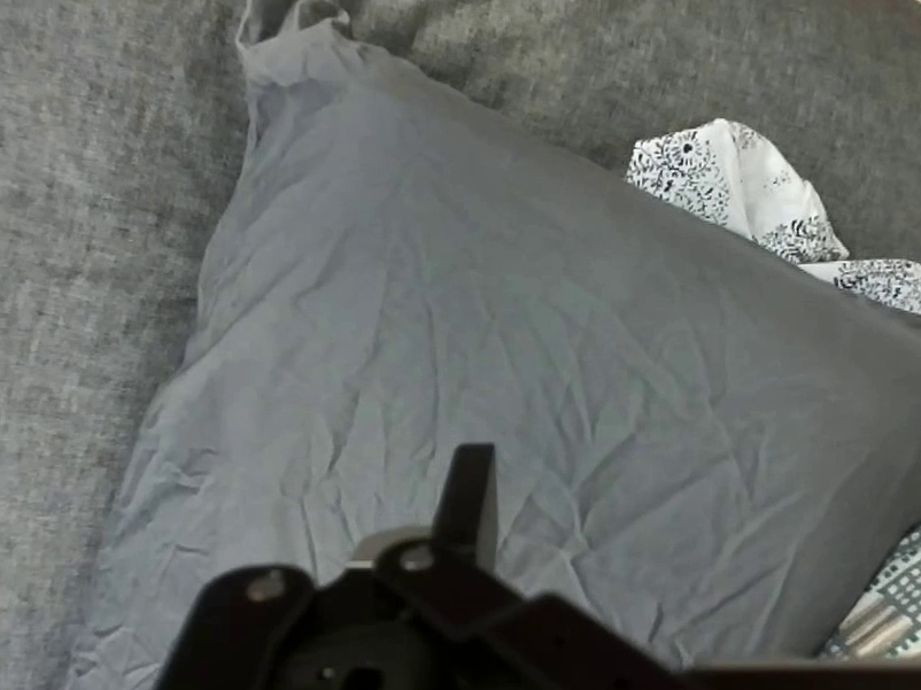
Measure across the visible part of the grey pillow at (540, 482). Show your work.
Actual size ≈ 34.0 cm
Edge pixels: (170, 382), (873, 572)
Size in pixels = √((873 − 170)² + (572 − 382)²) = 728 px
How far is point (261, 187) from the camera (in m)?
0.383
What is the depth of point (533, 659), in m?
0.088
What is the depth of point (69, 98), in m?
0.397
